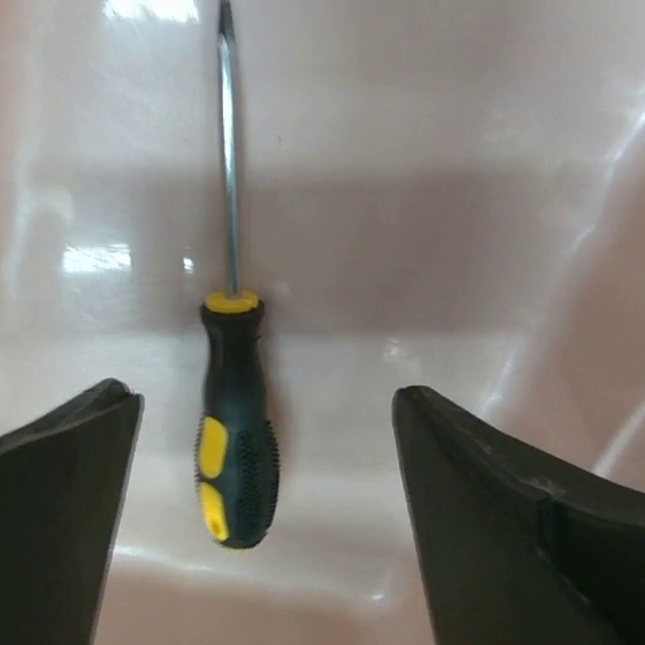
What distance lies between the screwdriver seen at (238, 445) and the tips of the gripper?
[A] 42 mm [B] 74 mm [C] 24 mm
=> C
